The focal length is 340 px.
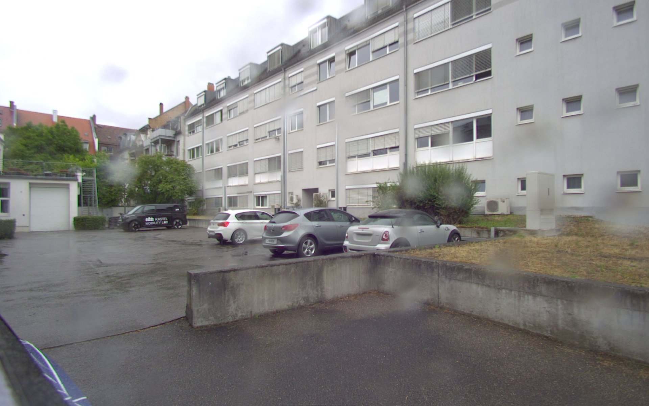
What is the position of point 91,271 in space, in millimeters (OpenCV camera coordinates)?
(-5497, 1621, 8115)

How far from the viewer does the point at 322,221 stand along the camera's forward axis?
34.0 feet

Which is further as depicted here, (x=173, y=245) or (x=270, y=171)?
(x=270, y=171)

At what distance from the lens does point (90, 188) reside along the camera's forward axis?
3633cm

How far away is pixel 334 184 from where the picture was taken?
23.4m

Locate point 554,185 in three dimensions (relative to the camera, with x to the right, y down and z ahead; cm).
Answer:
(663, -46, 950)

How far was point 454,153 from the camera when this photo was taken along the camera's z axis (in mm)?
17309

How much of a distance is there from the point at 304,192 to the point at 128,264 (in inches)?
688

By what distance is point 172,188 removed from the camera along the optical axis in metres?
38.6

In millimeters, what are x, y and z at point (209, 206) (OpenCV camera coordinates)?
(-12426, 523, 38235)

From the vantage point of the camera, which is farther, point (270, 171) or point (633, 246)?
point (270, 171)

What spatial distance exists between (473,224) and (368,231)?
6093 mm

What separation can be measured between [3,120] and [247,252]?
224 ft

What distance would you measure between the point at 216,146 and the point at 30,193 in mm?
18572

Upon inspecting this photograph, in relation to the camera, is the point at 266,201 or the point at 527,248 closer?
the point at 527,248

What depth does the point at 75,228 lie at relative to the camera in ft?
82.9

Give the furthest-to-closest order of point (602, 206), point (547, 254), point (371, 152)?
point (371, 152)
point (602, 206)
point (547, 254)

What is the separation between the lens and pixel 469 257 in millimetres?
5388

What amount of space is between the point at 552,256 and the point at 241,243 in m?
11.2

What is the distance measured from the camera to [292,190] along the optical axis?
26876mm

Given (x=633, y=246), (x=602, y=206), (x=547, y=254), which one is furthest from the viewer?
(x=602, y=206)

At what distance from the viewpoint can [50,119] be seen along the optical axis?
63.7 meters

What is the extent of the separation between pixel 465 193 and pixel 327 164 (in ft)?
47.9
